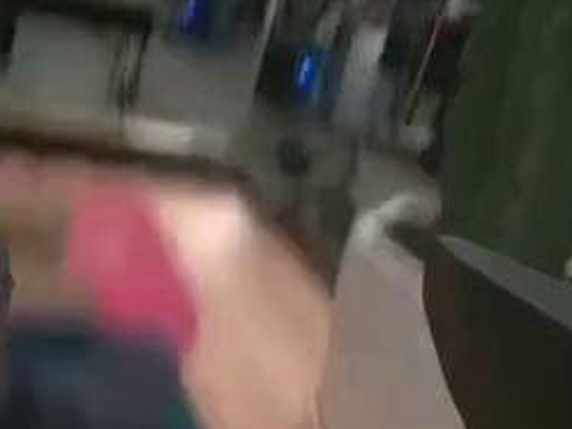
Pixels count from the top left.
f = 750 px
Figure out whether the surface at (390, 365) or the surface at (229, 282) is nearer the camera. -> The surface at (390, 365).
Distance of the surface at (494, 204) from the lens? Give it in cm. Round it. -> About 37 centimetres.
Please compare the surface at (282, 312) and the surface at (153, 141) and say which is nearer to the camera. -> The surface at (282, 312).
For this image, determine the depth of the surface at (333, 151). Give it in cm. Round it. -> About 343 centimetres.
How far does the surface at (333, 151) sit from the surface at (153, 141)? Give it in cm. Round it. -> About 260 centimetres.
